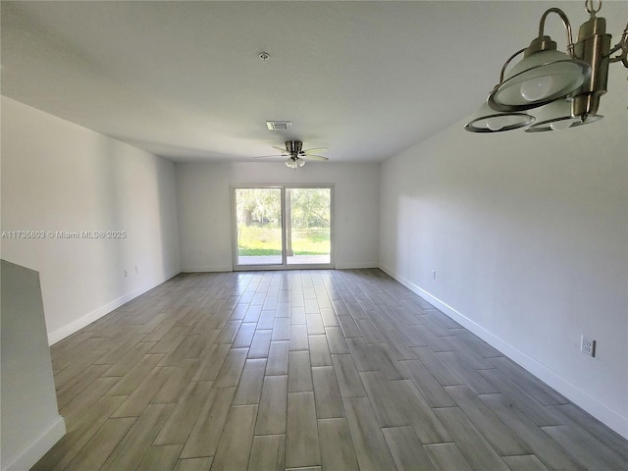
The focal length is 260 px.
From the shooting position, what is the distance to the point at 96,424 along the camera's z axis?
1715 millimetres

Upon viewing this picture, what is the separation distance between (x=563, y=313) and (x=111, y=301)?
5037 mm

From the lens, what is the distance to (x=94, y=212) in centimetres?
338

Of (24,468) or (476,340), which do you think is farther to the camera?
(476,340)

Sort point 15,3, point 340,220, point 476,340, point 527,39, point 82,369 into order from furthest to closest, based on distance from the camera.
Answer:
1. point 340,220
2. point 476,340
3. point 82,369
4. point 527,39
5. point 15,3

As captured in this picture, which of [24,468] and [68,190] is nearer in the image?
[24,468]

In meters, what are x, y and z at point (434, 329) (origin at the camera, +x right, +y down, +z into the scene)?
(1.39, 1.09, 3.01)

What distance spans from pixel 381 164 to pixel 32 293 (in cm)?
572

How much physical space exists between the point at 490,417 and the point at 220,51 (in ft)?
9.84

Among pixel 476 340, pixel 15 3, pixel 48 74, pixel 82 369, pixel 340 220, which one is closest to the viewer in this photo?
pixel 15 3

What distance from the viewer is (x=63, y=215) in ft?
9.55

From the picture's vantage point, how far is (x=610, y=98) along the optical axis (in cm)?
166

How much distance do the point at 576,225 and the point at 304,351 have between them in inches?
95.0

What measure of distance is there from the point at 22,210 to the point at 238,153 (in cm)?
295

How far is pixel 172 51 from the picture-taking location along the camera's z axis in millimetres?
1674

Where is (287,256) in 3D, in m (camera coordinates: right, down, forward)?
(-0.63, 0.49, 6.05)

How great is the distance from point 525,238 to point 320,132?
2569 mm

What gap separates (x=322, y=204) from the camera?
19.6 feet

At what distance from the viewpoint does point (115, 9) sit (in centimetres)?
134

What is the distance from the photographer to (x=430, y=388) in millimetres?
2025

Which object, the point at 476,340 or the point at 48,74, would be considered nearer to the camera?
the point at 48,74

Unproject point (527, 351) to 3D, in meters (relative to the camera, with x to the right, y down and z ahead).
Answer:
(1.85, 1.01, 2.25)

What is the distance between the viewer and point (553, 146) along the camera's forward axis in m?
2.01
